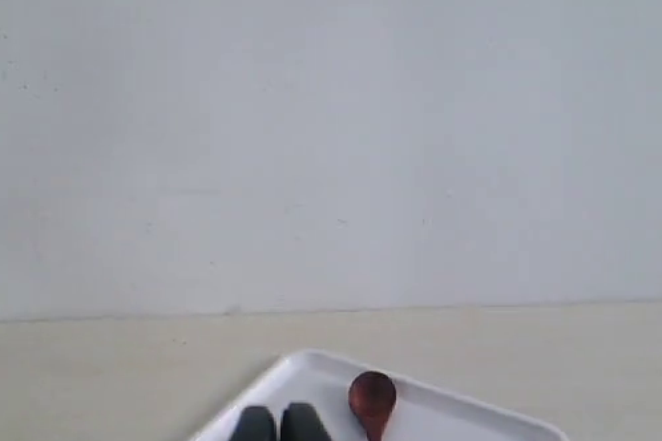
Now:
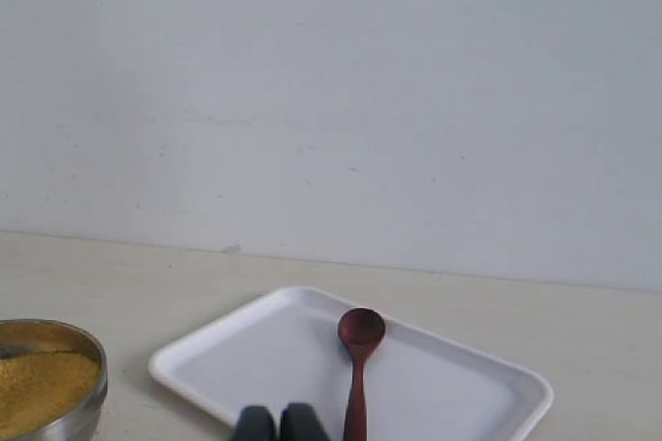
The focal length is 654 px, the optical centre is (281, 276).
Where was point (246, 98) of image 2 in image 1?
[223, 169]
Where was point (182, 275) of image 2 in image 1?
[187, 350]
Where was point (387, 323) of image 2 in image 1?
[397, 385]
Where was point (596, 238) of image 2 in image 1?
[594, 258]
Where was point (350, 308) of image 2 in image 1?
[358, 372]
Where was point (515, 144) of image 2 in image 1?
[499, 179]
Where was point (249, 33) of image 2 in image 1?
[215, 107]
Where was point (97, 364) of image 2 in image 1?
out of view
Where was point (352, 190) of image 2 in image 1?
[343, 242]
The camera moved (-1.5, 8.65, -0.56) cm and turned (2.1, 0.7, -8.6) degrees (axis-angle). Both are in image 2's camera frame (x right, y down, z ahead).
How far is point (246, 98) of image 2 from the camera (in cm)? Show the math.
Same point in image 1: (223, 169)
Lens distortion: small
With the camera's turn undone = (223, 169) rotated by (-2.1, -0.7, 8.6) degrees = (230, 185)
Disparity in y = 185 − 98 = 87 px
Pixels from centre = 185 − 276 = -91 px
Depth = (focal length × move down − pixels from centre × move ahead) / disparity = (654 × 8.65 − (-91) × (-0.56)) / 87 = (5657.1 − 50.96) / 87 = 5606.14 / 87 = 64.4 cm
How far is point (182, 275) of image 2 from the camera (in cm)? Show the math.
Same point in image 1: (187, 350)
Lens distortion: small
With the camera's turn undone = (187, 350) rotated by (-2.1, -0.7, 8.6) degrees = (167, 359)
Disparity in y = 359 − 275 = 84 px
Pixels from centre = 359 − 276 = 83 px
Depth = (focal length × move down − pixels from centre × move ahead) / disparity = (654 × 8.65 − 83 × (-0.56)) / 84 = (5657.1 − (-46.48)) / 84 = 5703.58 / 84 = 67.9 cm
